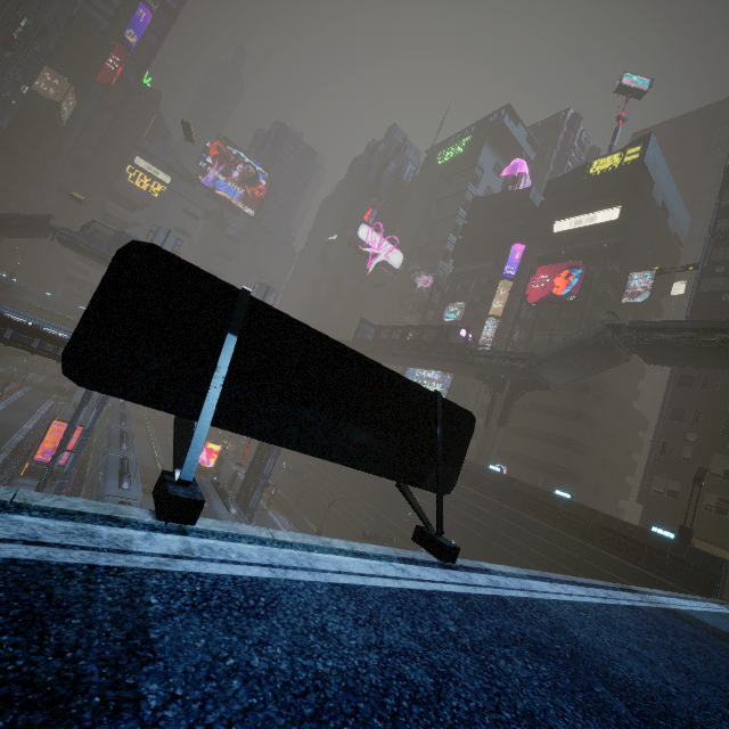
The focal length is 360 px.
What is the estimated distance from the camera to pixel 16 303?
51.6 meters

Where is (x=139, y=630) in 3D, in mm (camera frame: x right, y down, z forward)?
(-1406, 1662, 2277)

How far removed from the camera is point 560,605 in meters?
6.46

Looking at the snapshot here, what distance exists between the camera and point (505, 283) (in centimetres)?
5147

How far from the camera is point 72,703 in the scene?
1.71 m

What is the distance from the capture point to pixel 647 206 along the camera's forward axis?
143ft

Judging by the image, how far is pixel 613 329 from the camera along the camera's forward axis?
90.4ft

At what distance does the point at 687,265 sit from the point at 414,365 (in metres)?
29.1

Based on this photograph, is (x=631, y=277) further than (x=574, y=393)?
Yes

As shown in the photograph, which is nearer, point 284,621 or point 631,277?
point 284,621

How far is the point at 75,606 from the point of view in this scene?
227cm

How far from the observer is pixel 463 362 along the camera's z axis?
3772 cm

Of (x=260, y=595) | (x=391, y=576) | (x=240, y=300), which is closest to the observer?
(x=260, y=595)

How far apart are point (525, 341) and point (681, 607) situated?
122 feet

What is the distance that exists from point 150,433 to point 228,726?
6726cm

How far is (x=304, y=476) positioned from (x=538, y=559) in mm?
30979

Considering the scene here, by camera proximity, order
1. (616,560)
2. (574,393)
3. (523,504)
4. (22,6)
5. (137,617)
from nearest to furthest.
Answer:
(137,617), (616,560), (523,504), (574,393), (22,6)

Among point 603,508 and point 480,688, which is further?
point 603,508

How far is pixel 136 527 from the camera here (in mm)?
3508

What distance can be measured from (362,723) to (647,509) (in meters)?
37.6

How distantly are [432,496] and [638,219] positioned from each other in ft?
131

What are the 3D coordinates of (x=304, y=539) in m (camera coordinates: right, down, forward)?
(-0.78, 2.28, 4.75)

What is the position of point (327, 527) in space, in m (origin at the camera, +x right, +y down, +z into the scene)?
(-4.33, 19.13, 42.66)
